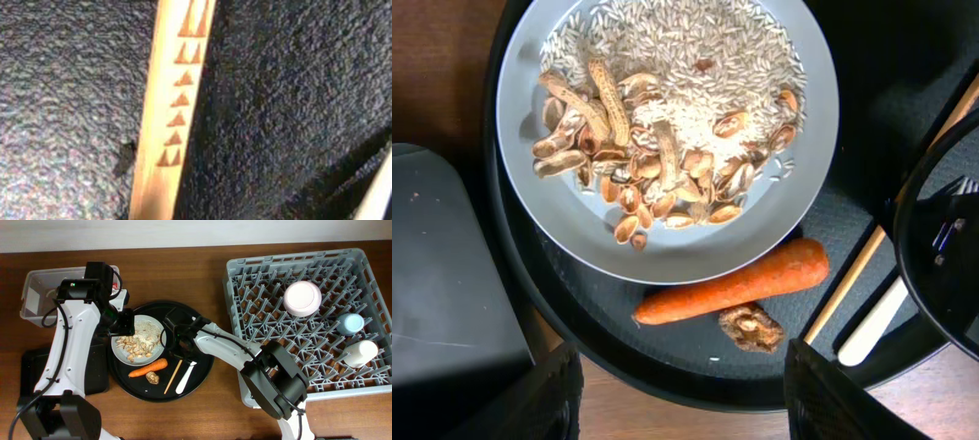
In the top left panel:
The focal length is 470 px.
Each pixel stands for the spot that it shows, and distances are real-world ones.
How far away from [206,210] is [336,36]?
39mm

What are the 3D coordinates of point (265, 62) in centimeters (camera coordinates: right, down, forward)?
(1.0, -0.7, 7.2)

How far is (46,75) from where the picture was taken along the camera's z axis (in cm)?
7.9

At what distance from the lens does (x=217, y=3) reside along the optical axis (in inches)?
2.73

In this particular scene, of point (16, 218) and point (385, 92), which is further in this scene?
point (16, 218)

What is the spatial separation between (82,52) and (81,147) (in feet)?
0.063

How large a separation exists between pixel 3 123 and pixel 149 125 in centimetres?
2.9

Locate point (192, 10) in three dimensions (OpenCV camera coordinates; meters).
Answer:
(-0.001, -0.015, 0.069)

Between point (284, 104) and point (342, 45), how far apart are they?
1.2 centimetres

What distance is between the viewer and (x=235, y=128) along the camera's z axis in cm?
7.9

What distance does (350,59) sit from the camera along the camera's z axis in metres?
0.071

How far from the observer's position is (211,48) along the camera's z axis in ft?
0.238

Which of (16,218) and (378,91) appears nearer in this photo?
(378,91)

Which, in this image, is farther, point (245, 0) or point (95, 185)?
point (95, 185)

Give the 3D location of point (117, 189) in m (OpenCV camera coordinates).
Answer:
(-0.015, 0.015, 0.089)

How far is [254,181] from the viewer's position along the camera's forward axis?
84 mm

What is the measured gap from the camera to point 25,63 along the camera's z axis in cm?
7.9

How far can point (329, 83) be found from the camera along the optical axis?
7.3 centimetres

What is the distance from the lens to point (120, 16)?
73 millimetres
